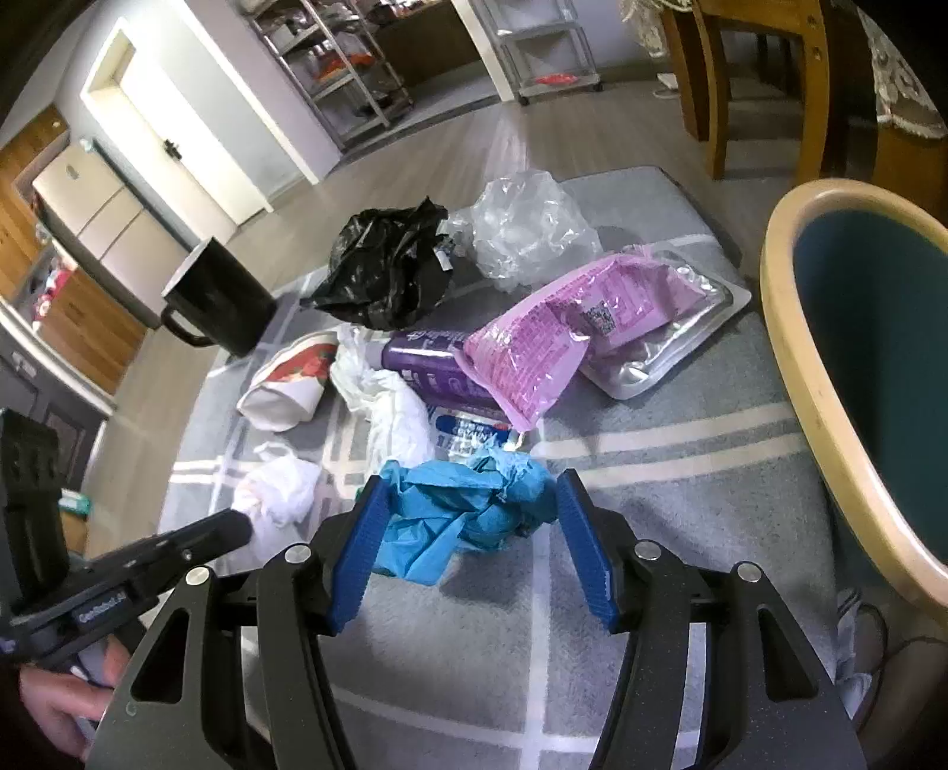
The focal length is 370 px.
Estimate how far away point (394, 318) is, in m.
0.201
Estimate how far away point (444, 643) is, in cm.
12.6
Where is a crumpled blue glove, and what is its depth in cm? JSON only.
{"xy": [467, 509], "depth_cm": 12.2}
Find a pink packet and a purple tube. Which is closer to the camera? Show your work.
Pink packet: pixel (533, 343), depth ~ 13.8 cm
Purple tube: pixel (427, 361), depth ~ 17.3 cm
Depths: 13.8 < 17.3
Closer: pink packet
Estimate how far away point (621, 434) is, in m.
0.144
